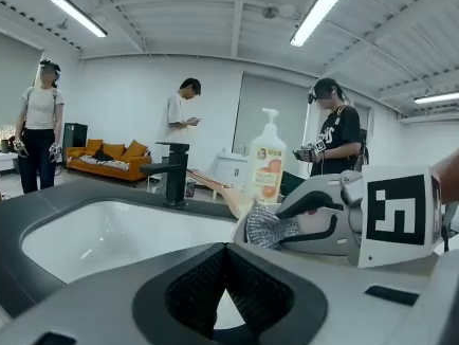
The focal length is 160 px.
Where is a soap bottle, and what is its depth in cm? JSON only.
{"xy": [267, 149], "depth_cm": 40.4}
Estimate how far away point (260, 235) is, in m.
0.210
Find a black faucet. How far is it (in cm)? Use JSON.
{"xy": [175, 166], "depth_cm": 41.3}
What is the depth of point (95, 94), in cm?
290.5
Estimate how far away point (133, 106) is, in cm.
299.1
